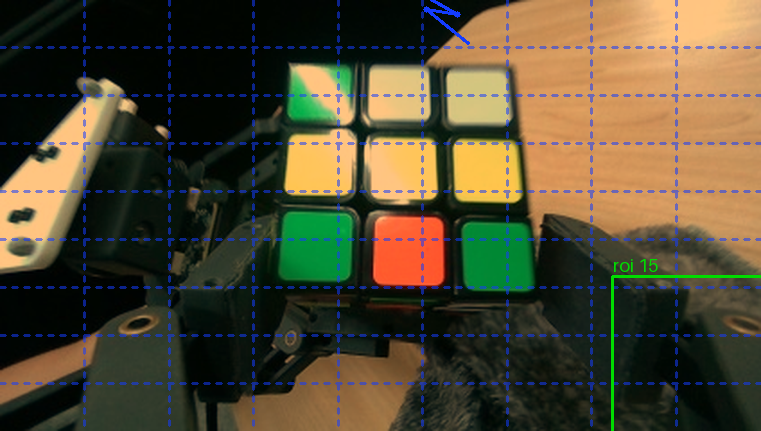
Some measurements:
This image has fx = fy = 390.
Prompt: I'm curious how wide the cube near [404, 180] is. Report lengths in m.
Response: 0.015 m.

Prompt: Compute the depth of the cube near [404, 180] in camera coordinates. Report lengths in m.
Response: 0.086 m.

